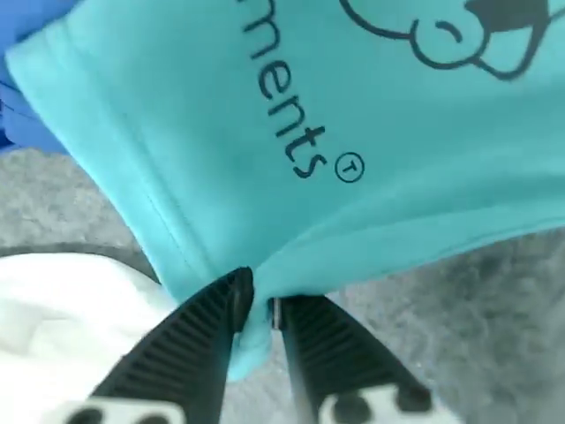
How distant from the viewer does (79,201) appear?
0.176 metres

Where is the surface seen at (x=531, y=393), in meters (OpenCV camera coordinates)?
(0.133, 0.096, 0.212)

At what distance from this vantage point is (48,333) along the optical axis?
18.7 centimetres

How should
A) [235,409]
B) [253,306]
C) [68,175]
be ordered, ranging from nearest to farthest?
1. [253,306]
2. [68,175]
3. [235,409]

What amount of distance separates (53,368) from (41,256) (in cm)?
5.1

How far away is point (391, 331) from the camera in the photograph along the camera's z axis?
19.9 cm

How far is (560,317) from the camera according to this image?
0.640 ft

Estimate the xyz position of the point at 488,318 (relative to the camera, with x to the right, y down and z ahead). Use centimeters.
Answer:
(10.1, 5.1, 19.5)

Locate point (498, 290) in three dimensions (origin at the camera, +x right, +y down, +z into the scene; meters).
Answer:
(0.103, 0.037, 0.190)

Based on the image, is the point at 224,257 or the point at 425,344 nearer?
the point at 224,257

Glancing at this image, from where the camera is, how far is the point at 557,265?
0.185m

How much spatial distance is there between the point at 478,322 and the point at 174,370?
0.535ft

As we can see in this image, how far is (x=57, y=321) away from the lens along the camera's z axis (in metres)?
0.191

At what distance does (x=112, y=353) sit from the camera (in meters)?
0.192

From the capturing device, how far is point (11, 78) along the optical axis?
0.127m

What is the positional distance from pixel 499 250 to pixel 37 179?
0.207 metres

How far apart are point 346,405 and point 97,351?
0.156m

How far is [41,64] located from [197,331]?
0.305ft

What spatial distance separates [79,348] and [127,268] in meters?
0.047

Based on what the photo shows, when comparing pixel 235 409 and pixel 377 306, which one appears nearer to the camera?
pixel 377 306

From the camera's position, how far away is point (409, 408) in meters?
0.073

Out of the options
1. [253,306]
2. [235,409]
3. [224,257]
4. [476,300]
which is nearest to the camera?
[253,306]

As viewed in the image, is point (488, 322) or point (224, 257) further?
point (488, 322)
